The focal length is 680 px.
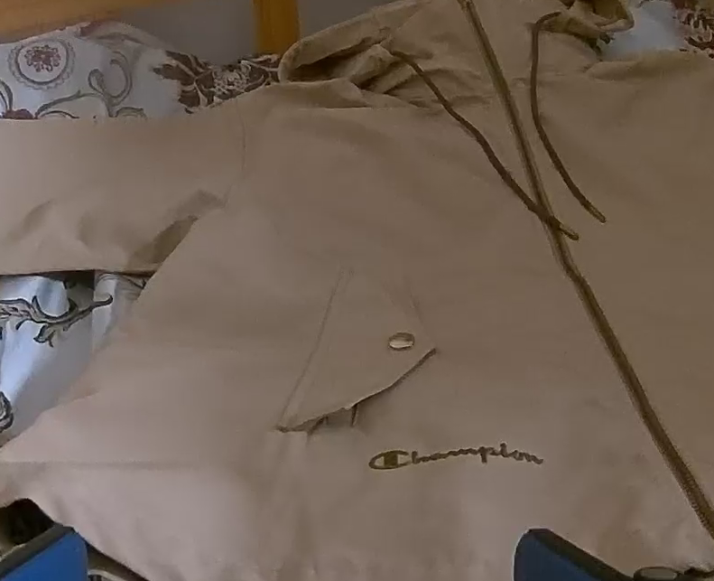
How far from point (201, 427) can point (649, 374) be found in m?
0.240

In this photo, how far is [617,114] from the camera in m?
0.567

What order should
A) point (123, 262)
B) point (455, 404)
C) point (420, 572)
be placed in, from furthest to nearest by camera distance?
point (123, 262)
point (455, 404)
point (420, 572)

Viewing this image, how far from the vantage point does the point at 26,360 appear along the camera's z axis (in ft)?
1.129

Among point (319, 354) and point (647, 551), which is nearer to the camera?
point (647, 551)

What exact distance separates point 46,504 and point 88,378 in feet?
0.351

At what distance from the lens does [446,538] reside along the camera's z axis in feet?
0.810

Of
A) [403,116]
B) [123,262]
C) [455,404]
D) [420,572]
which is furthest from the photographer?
[403,116]

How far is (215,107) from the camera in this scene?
0.612 metres

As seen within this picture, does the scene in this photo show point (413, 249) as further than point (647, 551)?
Yes

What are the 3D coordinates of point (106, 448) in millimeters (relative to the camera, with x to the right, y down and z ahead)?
(-107, 66, 267)

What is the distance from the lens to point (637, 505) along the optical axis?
262mm

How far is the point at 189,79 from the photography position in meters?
0.655

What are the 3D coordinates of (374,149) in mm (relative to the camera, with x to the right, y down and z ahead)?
(15, -117, 551)

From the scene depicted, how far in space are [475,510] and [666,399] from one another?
137mm

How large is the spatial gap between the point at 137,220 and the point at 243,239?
87 mm

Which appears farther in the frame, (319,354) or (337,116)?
(337,116)

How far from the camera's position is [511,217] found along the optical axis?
50.0cm

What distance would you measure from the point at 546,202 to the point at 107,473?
386 millimetres

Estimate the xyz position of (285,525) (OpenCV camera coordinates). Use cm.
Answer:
(-2.8, 9.4, 25.6)

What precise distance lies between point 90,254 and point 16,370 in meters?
0.116

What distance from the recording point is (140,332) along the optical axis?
356 mm

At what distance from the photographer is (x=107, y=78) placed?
59.9 cm
